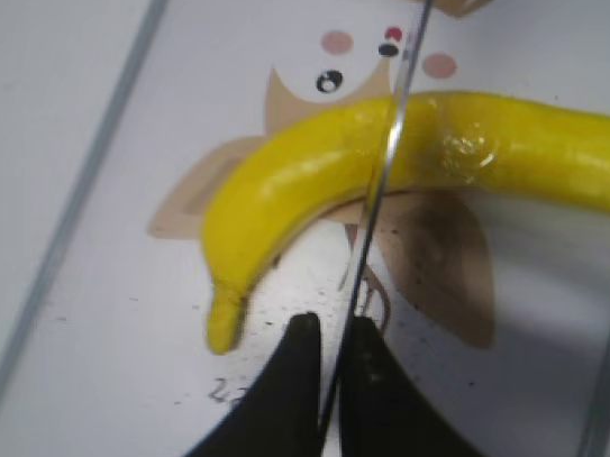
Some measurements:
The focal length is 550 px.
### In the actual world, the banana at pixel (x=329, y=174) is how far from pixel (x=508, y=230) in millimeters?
72

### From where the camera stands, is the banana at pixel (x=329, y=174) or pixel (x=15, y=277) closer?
banana at pixel (x=329, y=174)

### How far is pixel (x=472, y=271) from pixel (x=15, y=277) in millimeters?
192

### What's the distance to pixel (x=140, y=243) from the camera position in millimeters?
232

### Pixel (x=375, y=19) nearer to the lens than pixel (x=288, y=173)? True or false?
false

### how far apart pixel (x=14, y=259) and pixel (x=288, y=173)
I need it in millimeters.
137

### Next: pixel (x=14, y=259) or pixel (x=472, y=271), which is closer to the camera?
pixel (x=472, y=271)

